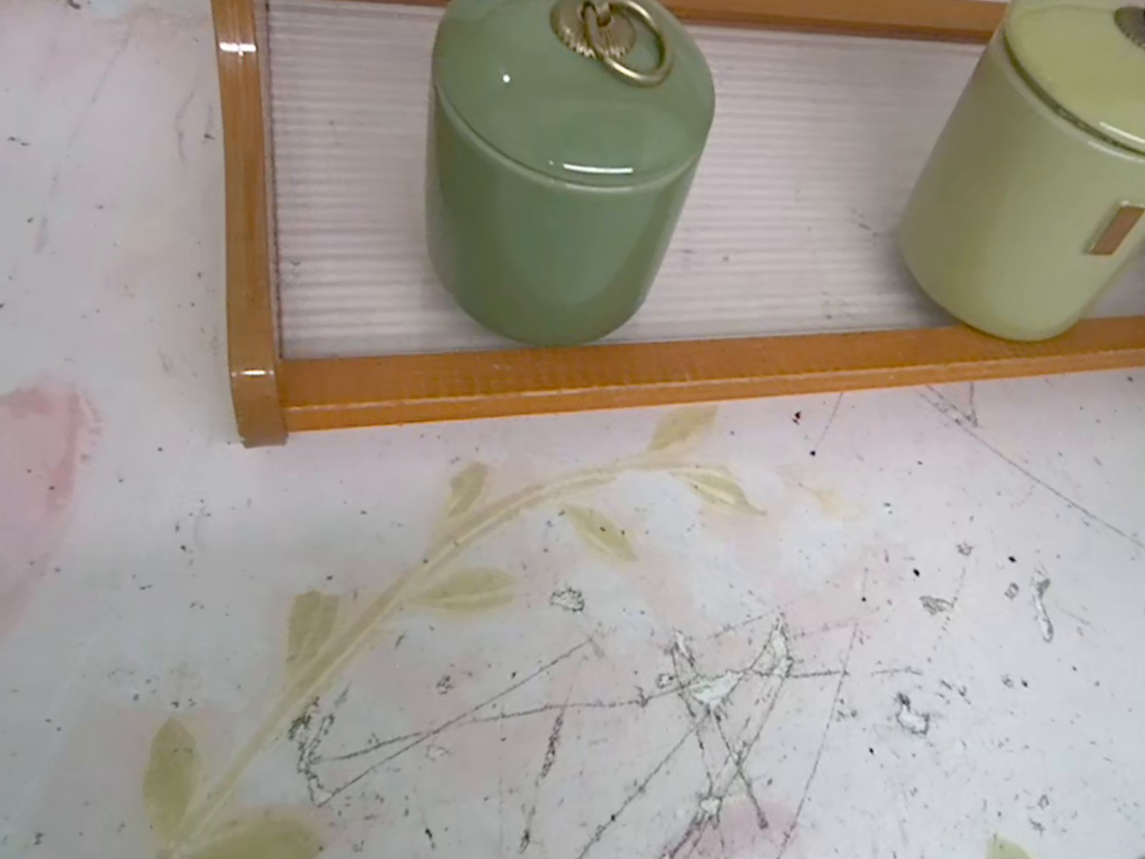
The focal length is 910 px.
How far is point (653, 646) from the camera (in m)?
0.270
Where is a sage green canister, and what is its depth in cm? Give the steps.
Position in the image: (575, 85)
Opposite edges: (428, 149), (696, 163)
Apparent size = √((696 - 428)² + (163 - 149)²) = 268 px
True size ≈ 6.9 cm
Distance from the camera = focal length × true size / apparent size = 910 × 6.9 / 268 = 23.4 cm
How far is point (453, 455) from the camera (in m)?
0.281
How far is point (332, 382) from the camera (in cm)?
25.4
